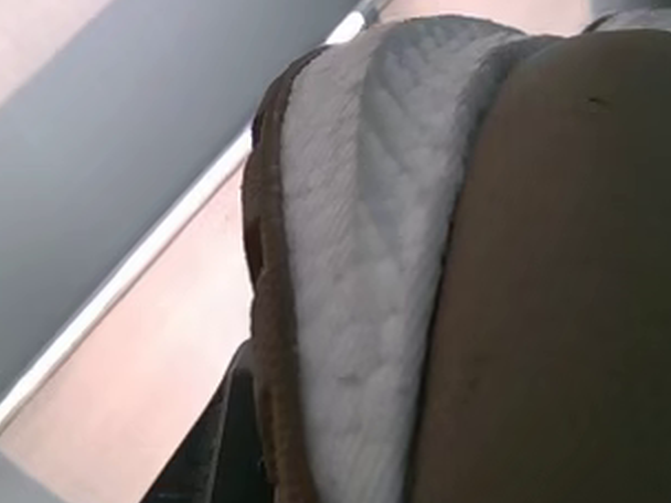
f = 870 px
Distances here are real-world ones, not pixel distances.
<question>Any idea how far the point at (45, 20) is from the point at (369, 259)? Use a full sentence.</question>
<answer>The point at (45, 20) and the point at (369, 259) sit about 98.1cm from each other.</answer>
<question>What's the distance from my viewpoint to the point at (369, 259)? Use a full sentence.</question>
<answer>The picture puts the point at (369, 259) at a depth of 6.7cm.</answer>
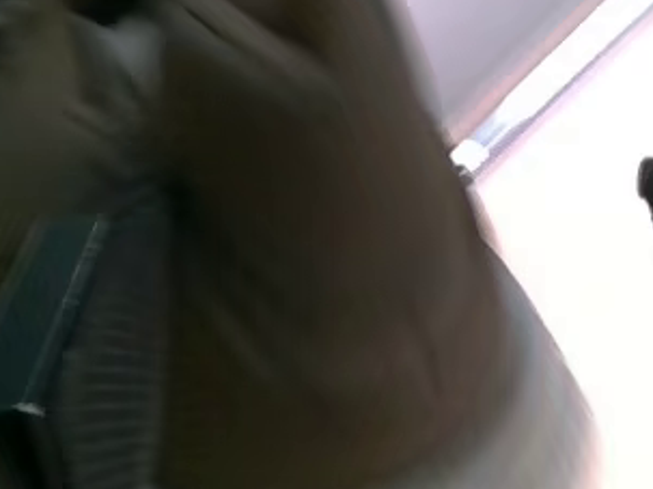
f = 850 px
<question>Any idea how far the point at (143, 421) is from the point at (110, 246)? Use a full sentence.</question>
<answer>The point at (143, 421) and the point at (110, 246) sit about 1.8cm from each other.</answer>
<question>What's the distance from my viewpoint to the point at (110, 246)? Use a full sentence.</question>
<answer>The picture puts the point at (110, 246) at a depth of 8.4cm.</answer>
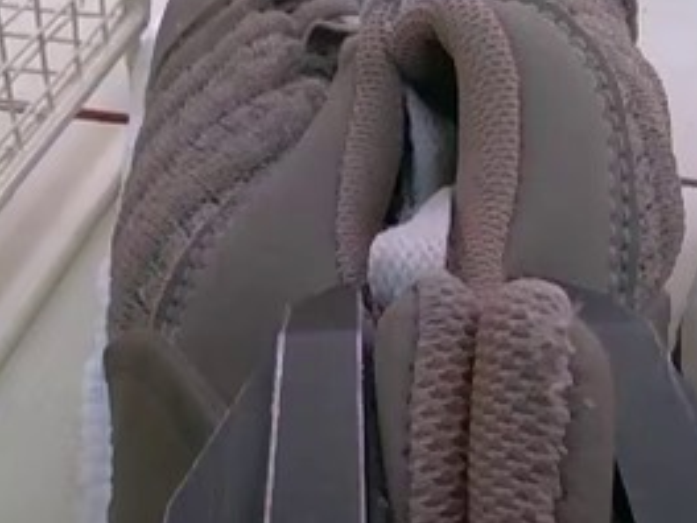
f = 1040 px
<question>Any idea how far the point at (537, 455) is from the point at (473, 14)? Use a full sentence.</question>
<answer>The point at (537, 455) and the point at (473, 14) sit about 5.4cm from each other.</answer>
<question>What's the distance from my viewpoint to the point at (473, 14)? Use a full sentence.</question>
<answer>The picture puts the point at (473, 14) at a depth of 10.4cm.</answer>
